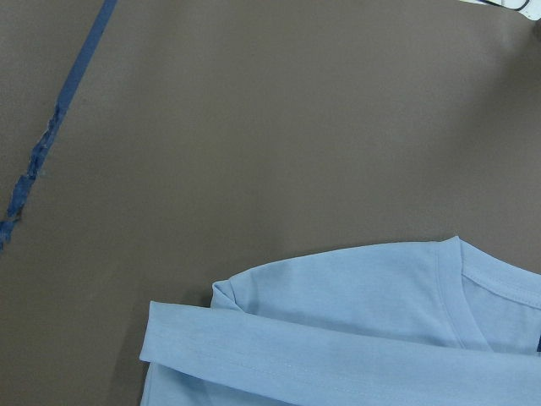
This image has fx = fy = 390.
Of the spot at (522, 163) and the spot at (114, 278), the camera is farther from the spot at (522, 163).
The spot at (121, 174) lies at roughly 26.8 cm from the camera.
The spot at (131, 377) sits 22.9 cm from the camera.
The camera sees the spot at (357, 52) at a depth of 32.6 cm.
Going straight from the spot at (114, 278) to the spot at (121, 174) covers 7.1 cm.
The spot at (522, 163) and the spot at (489, 217) are 5.9 cm apart.
The spot at (387, 239) sits 27.5 cm from the camera.
The distance of the spot at (357, 52) from the spot at (387, 239) is about 15.9 cm.
